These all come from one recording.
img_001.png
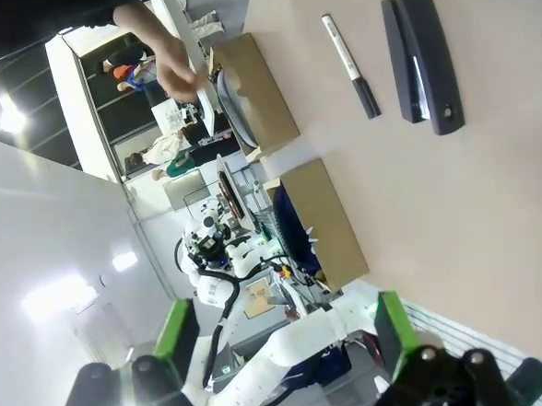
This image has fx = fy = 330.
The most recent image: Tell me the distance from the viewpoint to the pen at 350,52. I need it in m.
The pen at 350,52 sits about 0.36 m away.
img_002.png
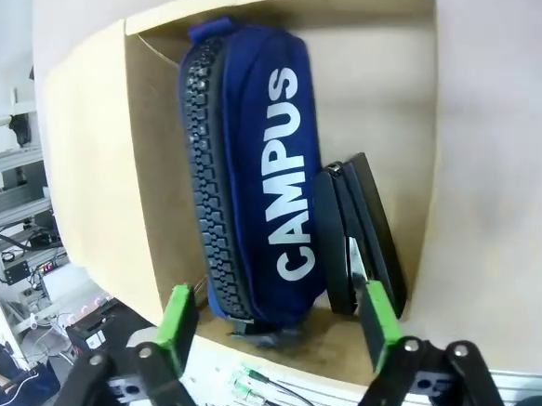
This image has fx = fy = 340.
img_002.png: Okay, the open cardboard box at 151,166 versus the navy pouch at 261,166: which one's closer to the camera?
The navy pouch, it seems.
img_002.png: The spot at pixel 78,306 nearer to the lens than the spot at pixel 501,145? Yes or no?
no
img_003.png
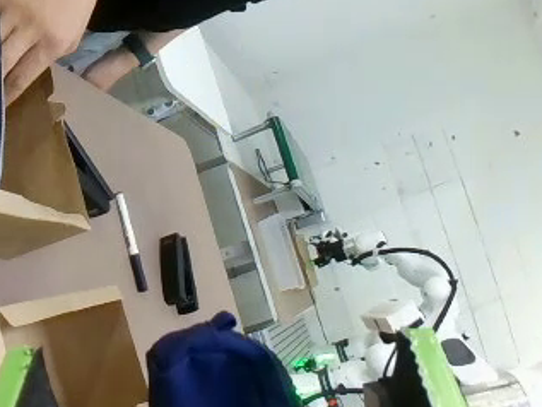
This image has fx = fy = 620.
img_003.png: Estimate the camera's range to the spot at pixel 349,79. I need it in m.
Maybe 3.48 m.
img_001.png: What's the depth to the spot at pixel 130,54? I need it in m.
Looks like 3.72 m.
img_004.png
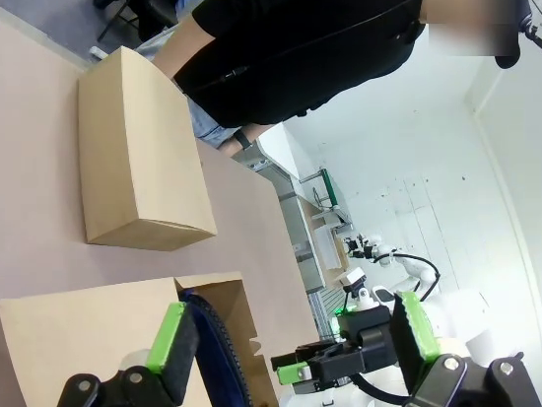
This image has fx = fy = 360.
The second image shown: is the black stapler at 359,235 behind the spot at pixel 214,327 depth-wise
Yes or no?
no
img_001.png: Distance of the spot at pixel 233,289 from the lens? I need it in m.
Around 1.02 m.
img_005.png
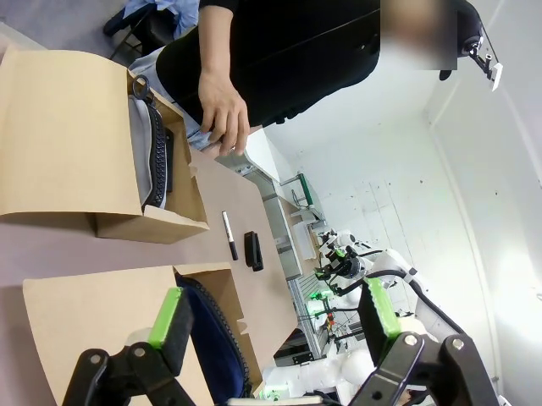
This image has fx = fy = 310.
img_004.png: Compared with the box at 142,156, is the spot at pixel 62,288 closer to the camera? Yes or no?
yes
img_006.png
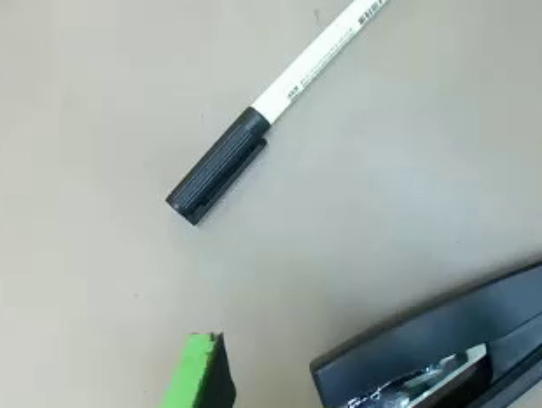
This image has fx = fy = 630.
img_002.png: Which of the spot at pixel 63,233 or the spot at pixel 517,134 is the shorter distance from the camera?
Should be the spot at pixel 517,134.
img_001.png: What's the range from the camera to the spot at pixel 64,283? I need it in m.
Approximately 2.58 m.
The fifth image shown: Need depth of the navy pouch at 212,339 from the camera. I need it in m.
About 0.39 m from the camera.
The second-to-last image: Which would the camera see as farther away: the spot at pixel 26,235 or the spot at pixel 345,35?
Probably the spot at pixel 345,35.
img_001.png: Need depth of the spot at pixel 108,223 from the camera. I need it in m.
Approximately 4.54 m.
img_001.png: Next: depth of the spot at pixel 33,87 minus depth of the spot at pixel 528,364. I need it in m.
Roughly 4.29 m farther from the camera.
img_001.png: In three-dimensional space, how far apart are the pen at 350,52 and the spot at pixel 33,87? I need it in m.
It comes to 6.48 m.
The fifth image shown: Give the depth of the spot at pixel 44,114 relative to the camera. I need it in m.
That's 0.27 m.
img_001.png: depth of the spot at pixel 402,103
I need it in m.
0.27 m or so.
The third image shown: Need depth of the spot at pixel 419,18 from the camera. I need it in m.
The depth is 3.34 m.
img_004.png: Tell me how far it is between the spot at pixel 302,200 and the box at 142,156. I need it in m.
It comes to 1.74 m.
